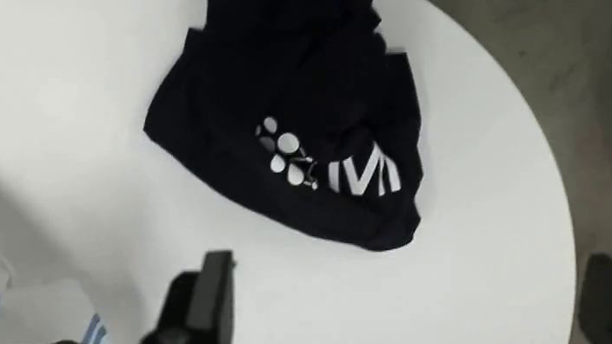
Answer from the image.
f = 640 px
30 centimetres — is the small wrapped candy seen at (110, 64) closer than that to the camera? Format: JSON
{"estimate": null}
Find the distance between the spot at pixel (491, 314) and the camera. In cm, please. Format: JSON
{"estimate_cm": 77.4}
Find out if the spot at pixel (596, 167) is farther than 290 centimetres from the camera
Format: JSON
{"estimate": false}
Point to the table, then give the depth in cm. Format: JSON
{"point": [14, 71], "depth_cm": 58.0}
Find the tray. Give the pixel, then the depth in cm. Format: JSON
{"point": null, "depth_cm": null}
